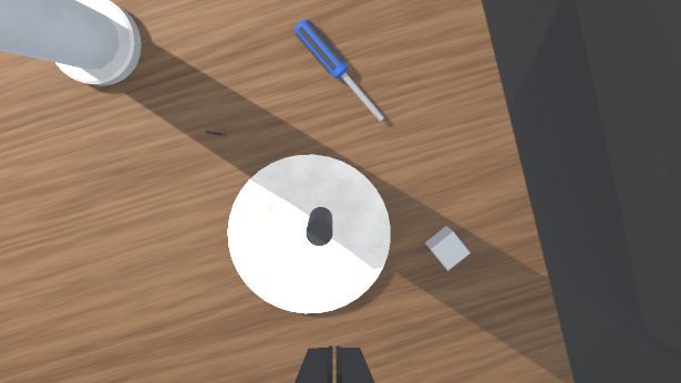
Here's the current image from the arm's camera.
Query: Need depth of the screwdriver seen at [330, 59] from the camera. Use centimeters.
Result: around 46.2 cm
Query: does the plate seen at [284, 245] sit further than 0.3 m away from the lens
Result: yep
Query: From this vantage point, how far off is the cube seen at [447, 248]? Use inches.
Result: around 18.9 in
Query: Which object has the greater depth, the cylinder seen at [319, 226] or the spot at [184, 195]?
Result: the spot at [184, 195]
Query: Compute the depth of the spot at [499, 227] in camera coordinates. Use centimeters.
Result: around 51.2 cm
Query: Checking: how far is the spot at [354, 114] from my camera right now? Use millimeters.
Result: around 490 mm
